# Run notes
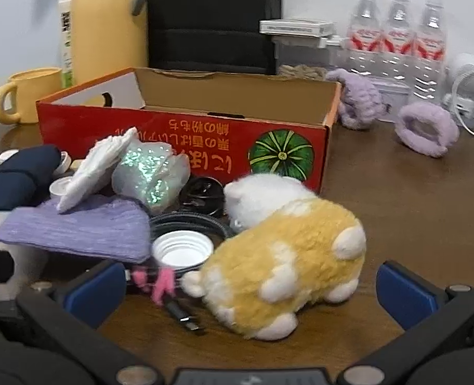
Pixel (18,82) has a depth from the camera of 52.0 cm.
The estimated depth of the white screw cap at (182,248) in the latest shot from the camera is 25.7 cm.
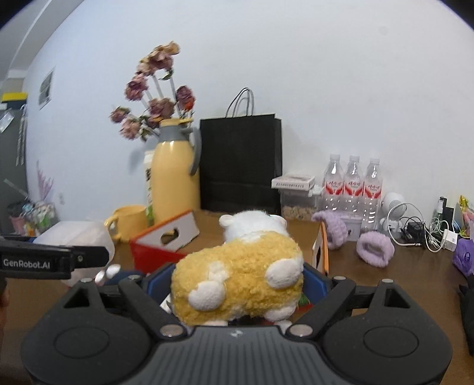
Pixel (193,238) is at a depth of 53.7 cm.
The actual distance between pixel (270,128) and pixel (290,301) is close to 51.8 cm.
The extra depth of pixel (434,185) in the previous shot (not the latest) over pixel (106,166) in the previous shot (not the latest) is 9.3 cm.
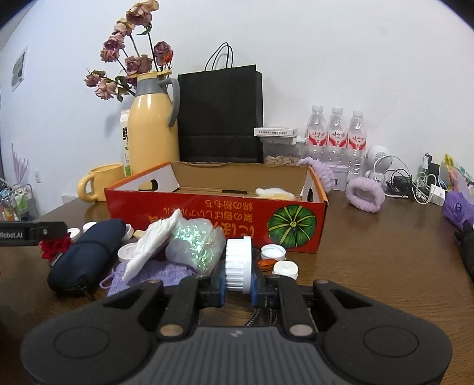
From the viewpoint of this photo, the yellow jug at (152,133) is 48.0 cm away.
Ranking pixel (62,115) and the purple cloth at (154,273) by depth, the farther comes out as pixel (62,115).
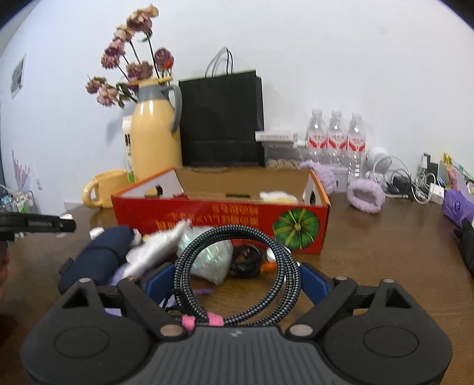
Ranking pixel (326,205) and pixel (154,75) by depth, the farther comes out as pixel (154,75).
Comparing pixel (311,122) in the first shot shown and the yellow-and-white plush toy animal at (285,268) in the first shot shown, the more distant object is pixel (311,122) in the first shot shown.
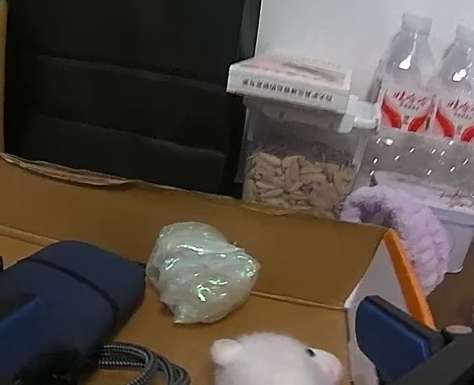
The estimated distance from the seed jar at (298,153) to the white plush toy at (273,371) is 24.8 cm.
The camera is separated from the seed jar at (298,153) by 41.4 cm.
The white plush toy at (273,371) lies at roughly 19.5 cm from the camera.
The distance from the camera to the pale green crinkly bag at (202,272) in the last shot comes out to 27.0 cm.
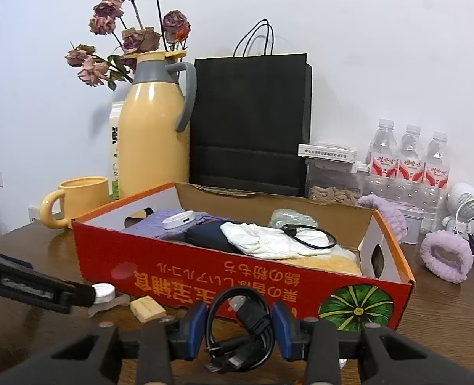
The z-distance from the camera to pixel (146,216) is 38.6 cm.
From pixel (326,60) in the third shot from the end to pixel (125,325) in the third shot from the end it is 75.6 cm.
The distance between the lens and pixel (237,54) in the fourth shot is 58.2 cm.
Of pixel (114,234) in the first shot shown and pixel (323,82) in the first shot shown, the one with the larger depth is pixel (323,82) in the first shot shown.
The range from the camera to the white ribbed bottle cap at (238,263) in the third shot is 11.7 cm.
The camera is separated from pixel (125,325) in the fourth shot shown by 5.2 cm.
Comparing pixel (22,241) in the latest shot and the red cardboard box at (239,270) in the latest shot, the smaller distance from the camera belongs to the red cardboard box at (239,270) in the latest shot.
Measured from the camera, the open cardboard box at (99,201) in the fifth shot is 32.6 cm away.
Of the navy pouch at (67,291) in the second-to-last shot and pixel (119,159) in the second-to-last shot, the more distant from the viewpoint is pixel (119,159) in the second-to-last shot.
